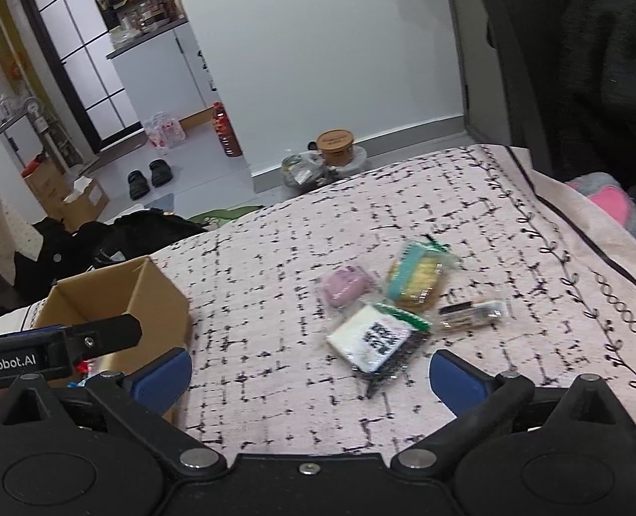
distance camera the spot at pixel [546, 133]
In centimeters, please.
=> 31.5 centimeters.
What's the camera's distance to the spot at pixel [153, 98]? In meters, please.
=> 2.213 meters.
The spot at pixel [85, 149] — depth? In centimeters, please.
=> 269.7 centimeters.
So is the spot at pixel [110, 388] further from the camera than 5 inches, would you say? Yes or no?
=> No.
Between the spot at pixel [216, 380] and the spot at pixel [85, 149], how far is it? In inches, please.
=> 127.3 inches.
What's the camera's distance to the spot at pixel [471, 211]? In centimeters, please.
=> 37.1 centimeters.
